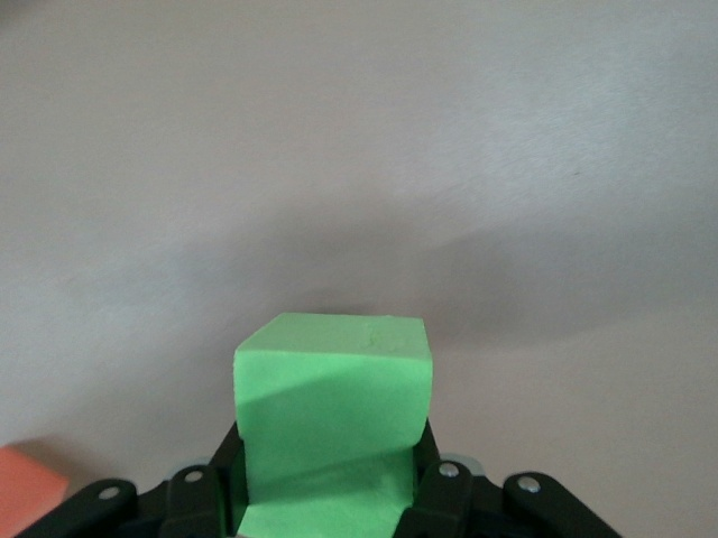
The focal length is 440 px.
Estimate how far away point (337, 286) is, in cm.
28.1
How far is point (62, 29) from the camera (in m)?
0.281
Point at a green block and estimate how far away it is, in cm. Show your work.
Location: (332, 389)
Opposite edges: (238, 425), (423, 425)
Size in pixels = 423 - 238 = 185 px
Physical size ≈ 5.4 cm
Depth = focal length × physical size / size in pixels = 440 × 5.4 / 185 = 12.8 cm
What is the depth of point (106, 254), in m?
0.301
